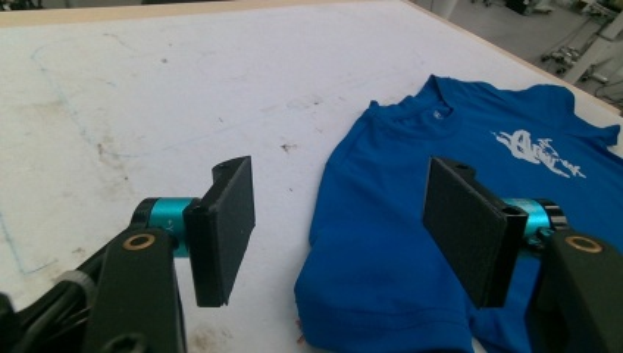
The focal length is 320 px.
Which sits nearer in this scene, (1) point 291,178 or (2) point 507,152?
(1) point 291,178

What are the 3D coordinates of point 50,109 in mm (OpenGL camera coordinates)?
(-187, 48, -227)

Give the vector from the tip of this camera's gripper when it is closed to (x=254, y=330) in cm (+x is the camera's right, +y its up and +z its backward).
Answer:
(-3.8, -6.8, -4.3)

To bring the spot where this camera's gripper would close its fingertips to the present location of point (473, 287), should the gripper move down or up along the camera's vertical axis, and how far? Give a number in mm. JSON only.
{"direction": "down", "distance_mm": 21}

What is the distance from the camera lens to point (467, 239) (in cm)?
8.5

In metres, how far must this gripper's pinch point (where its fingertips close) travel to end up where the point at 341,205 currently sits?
0.108

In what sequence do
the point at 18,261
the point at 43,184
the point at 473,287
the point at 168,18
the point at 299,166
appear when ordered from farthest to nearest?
the point at 168,18 → the point at 299,166 → the point at 43,184 → the point at 18,261 → the point at 473,287

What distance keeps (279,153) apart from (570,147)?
1.095ft

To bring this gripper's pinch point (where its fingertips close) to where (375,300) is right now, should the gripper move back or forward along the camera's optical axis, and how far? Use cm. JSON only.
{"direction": "forward", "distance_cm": 5.9}

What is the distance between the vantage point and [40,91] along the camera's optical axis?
237 millimetres

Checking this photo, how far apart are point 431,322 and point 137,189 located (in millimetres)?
187

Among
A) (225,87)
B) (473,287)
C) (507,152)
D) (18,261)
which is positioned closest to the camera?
(473,287)

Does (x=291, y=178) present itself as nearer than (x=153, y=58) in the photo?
Yes

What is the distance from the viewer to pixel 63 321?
0.061 meters

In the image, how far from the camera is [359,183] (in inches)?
9.27

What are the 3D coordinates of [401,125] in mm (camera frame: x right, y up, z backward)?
(86, 48, -304)

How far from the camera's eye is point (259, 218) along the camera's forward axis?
0.202 metres

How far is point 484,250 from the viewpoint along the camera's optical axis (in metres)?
0.078

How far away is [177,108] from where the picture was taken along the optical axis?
0.848 ft

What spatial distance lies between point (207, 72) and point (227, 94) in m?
0.039

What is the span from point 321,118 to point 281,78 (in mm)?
70

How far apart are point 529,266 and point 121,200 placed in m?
0.272

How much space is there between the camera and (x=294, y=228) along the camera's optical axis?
0.203 metres

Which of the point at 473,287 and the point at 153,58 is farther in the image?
the point at 153,58

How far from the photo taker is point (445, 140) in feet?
1.008

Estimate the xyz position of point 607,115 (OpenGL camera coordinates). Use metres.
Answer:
(0.432, 0.089, -0.462)

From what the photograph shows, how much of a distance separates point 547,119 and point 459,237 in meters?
0.398
